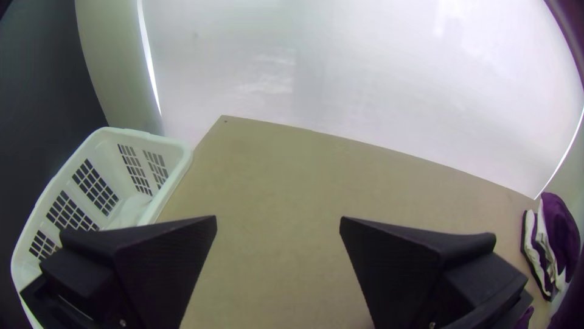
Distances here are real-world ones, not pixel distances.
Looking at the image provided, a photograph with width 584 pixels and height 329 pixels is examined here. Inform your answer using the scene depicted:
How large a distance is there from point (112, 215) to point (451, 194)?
3.147 ft

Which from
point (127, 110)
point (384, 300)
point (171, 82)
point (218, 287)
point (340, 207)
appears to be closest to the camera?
point (384, 300)

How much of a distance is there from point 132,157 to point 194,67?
0.33 m

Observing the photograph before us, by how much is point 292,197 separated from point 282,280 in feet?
0.45

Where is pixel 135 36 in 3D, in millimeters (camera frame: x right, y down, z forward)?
(-513, -474, 515)

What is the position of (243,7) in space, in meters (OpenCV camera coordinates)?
(-0.083, -0.398, 0.401)

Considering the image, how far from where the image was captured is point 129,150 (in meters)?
0.47

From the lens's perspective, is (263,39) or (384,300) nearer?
(384,300)

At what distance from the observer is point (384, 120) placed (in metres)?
0.51

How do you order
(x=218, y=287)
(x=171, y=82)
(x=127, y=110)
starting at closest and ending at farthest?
(x=218, y=287) → (x=171, y=82) → (x=127, y=110)

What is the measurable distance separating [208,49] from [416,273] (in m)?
0.64

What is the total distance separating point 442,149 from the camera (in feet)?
1.61

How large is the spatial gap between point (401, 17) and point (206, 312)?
645mm

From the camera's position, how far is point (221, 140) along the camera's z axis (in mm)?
435

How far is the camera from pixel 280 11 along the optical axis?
39.4cm

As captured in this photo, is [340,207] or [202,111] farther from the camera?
[202,111]

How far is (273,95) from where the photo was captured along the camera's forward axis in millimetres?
561

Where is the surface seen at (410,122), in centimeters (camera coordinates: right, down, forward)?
(36.7, -12.5, 48.4)

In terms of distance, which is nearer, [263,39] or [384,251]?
[384,251]

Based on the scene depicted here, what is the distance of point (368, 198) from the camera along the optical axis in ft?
1.12

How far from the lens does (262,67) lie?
1.674 ft

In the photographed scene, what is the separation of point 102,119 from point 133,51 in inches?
23.80

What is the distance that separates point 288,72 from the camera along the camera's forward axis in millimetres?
501
